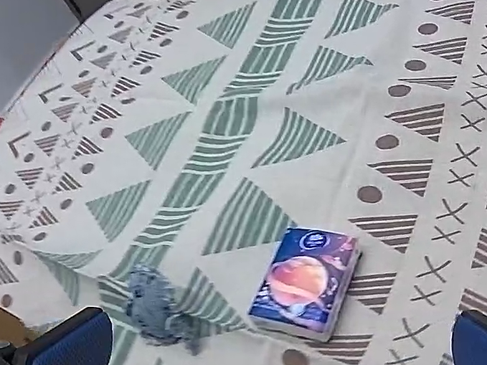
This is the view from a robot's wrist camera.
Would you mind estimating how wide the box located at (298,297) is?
Probably around 5.1 cm.
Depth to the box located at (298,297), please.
Estimated at 31.8 cm.
